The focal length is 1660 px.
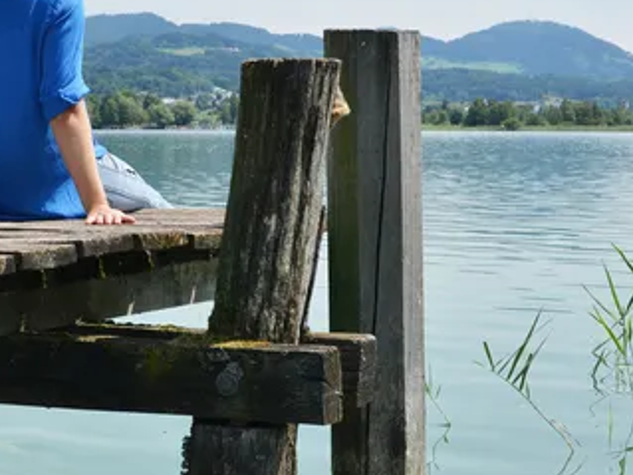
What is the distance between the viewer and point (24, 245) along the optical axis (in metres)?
5.27

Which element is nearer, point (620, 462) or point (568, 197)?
point (620, 462)

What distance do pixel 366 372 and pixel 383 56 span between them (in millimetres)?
1581

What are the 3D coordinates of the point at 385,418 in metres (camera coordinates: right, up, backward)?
(0.29, -0.76, -6.99)

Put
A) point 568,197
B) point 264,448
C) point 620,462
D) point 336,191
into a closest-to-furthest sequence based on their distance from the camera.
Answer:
point 264,448 < point 336,191 < point 620,462 < point 568,197

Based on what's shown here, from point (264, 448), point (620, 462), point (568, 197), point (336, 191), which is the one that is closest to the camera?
point (264, 448)

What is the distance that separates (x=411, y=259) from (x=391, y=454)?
824mm

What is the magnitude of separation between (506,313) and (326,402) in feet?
34.7

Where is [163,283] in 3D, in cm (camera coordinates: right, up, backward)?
(-60, -18, -653)

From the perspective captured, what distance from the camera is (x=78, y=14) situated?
6.53 metres

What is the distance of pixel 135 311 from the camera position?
631cm

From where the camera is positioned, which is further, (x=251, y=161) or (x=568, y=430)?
(x=568, y=430)

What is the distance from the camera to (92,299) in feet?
19.6

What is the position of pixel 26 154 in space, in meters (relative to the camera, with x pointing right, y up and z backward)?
(-1.17, 0.34, -6.67)

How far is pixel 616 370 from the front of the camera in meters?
12.2

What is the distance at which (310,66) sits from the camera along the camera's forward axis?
17.8 feet

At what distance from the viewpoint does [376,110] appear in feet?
22.6

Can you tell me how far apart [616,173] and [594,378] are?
39118mm

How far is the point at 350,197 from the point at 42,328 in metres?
1.76

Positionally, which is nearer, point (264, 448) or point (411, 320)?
point (264, 448)

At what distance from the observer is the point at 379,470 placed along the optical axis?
704 centimetres

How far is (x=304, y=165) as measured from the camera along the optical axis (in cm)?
546

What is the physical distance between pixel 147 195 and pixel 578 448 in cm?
373
